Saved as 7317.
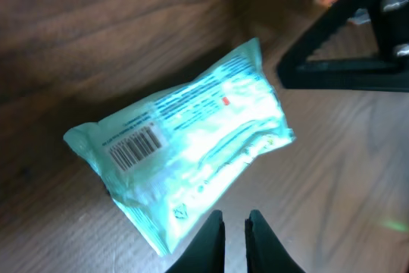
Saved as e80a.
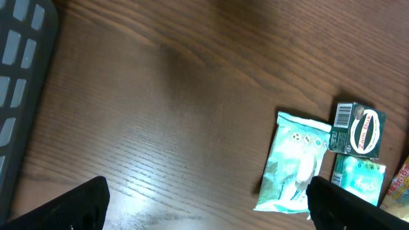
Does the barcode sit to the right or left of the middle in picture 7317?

left

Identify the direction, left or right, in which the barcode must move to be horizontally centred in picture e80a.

left

